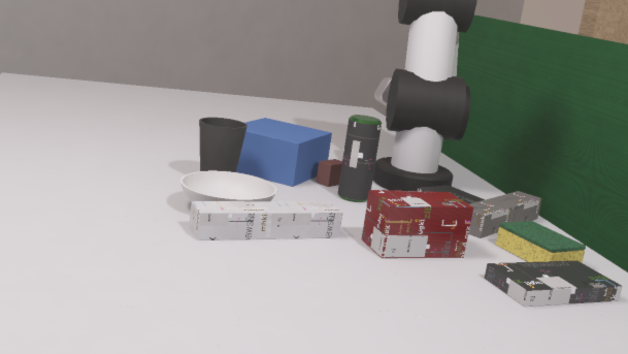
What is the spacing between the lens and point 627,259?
1.365 meters

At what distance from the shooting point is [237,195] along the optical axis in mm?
1131

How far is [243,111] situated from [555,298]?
3.526 feet

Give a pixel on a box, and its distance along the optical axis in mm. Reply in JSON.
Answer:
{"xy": [552, 283], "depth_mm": 923}

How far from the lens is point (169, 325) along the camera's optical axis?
733mm

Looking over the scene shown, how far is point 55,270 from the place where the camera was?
81.8cm

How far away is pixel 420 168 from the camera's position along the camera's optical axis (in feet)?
4.332

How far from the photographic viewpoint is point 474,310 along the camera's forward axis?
2.845ft

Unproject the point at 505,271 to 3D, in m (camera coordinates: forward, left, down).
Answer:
(0.940, -0.237, 0.117)

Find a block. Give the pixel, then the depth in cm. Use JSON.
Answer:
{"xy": [329, 172], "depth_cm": 127.9}

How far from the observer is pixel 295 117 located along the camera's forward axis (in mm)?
1862

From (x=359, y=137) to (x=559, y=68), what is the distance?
639 mm

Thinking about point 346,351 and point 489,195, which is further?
point 489,195

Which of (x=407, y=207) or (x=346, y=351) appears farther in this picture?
(x=407, y=207)

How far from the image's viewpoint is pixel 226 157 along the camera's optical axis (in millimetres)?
1182

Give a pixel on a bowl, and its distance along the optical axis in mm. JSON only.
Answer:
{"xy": [226, 187], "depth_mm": 1137}

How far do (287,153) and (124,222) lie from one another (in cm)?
34.3

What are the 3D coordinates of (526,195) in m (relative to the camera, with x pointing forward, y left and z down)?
(1.263, -0.353, 0.031)

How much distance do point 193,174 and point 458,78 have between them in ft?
1.631

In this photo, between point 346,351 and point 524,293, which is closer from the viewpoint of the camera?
point 346,351
